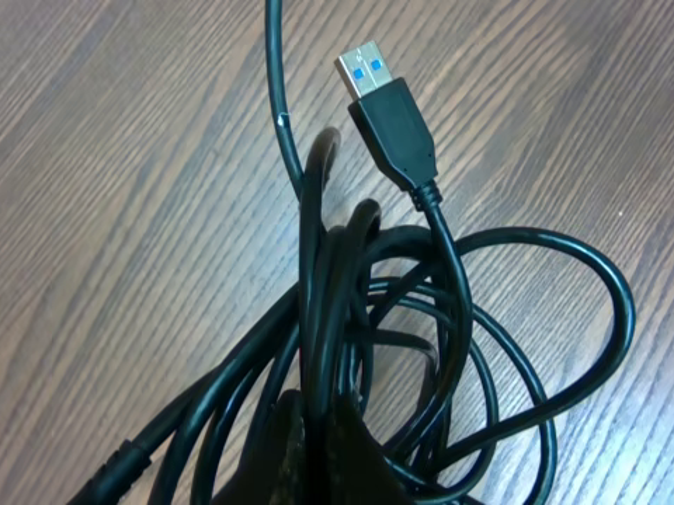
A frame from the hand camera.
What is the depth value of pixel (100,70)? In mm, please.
307mm
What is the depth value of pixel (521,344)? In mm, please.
270mm
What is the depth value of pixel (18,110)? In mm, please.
306mm
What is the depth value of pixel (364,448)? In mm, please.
68mm
